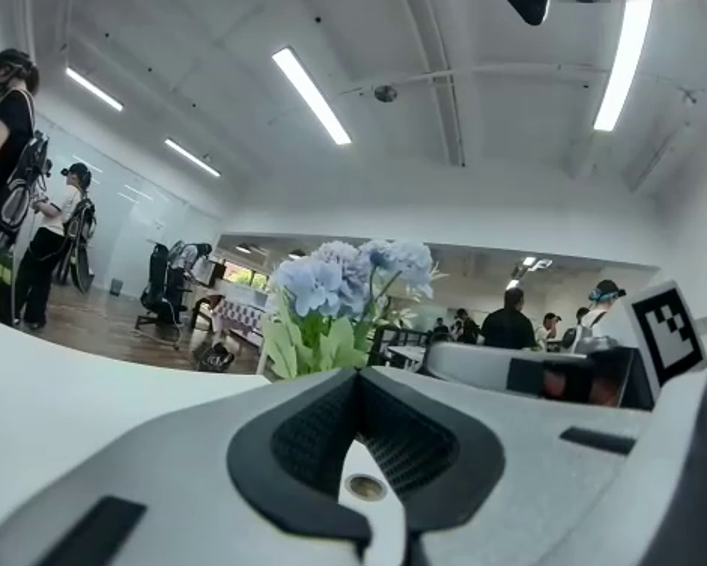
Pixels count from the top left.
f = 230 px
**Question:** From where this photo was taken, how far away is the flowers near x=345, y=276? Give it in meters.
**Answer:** around 0.201 meters

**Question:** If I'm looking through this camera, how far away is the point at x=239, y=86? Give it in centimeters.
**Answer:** around 254.4 centimeters

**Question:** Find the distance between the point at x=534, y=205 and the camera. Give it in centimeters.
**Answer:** around 239.9 centimeters

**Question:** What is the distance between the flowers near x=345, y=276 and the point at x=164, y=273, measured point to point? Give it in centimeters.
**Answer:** around 342.6 centimeters

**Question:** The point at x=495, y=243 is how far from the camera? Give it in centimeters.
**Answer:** around 261.5 centimeters

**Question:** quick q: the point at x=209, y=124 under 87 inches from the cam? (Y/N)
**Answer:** N

